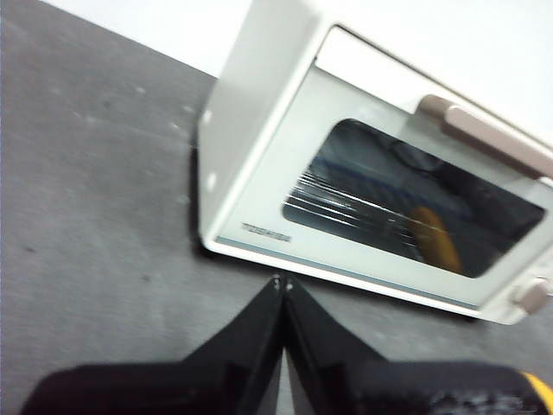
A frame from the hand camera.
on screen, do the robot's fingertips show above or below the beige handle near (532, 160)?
Below

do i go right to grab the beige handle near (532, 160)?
Yes

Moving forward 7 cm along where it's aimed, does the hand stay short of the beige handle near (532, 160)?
Yes

